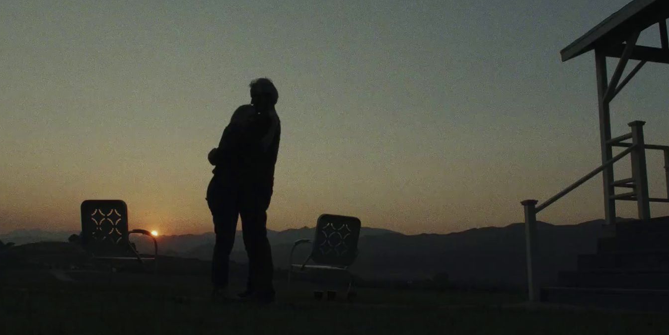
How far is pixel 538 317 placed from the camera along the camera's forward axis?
5.57 meters

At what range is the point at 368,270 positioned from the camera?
67.0m

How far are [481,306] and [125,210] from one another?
4.31m

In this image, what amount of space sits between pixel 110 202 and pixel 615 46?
7.35m

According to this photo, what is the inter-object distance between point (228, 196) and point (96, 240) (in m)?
3.08

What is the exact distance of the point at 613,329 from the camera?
15.8 ft

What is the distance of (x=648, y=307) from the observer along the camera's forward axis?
25.4 ft

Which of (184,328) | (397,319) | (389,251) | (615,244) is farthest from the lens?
(389,251)

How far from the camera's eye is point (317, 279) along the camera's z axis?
15.1 meters

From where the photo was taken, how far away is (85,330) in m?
3.70

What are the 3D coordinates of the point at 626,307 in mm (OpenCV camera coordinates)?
(3097, 1484, 8043)

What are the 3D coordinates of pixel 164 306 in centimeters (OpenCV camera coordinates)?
(-119, 97, 520)

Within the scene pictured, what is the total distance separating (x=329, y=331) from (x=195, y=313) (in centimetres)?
110

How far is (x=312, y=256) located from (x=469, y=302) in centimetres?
186

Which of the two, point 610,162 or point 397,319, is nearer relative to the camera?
point 397,319

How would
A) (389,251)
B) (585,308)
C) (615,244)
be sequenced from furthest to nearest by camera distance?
(389,251) > (615,244) > (585,308)

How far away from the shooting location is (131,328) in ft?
12.7

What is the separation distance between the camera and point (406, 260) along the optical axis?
239 ft

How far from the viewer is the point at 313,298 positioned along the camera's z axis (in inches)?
310

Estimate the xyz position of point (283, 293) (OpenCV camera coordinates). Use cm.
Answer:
(-62, 155, 919)

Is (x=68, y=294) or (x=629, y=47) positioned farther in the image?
(x=629, y=47)

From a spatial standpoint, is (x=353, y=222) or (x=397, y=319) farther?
(x=353, y=222)

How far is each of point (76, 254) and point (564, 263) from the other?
4694 cm
